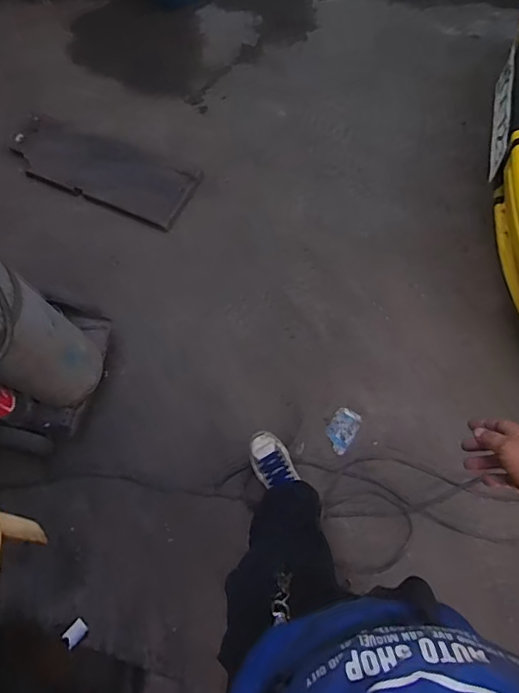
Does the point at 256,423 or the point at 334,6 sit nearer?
the point at 256,423

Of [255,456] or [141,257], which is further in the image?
[141,257]

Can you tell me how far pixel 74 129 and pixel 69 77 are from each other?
0.358 m

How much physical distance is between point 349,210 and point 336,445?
945 mm

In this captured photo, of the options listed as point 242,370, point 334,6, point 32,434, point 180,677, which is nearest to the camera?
point 180,677

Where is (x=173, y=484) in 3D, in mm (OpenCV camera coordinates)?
(-260, 416, 1479)

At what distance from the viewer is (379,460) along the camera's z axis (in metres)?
1.451

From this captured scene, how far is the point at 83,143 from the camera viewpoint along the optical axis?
6.490 ft

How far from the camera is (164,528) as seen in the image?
4.735 feet

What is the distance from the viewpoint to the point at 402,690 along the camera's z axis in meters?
0.329

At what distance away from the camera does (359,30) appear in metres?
2.030

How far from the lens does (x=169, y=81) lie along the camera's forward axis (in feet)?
7.363

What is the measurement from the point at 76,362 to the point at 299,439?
0.695 metres

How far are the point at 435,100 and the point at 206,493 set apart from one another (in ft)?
5.547

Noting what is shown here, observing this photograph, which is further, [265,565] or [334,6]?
[334,6]

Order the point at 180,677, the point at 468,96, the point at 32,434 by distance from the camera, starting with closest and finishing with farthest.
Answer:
1. the point at 180,677
2. the point at 32,434
3. the point at 468,96

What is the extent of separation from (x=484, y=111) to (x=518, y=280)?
908 millimetres

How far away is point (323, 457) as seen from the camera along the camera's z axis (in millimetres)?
1487

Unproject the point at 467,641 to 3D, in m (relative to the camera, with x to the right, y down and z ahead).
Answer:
(0.163, 0.231, 0.383)

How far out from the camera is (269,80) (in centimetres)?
220.9

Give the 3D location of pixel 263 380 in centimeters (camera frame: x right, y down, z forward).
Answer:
(1.4, 11.2, 160.7)

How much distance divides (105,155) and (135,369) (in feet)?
3.000

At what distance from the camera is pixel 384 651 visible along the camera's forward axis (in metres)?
0.375
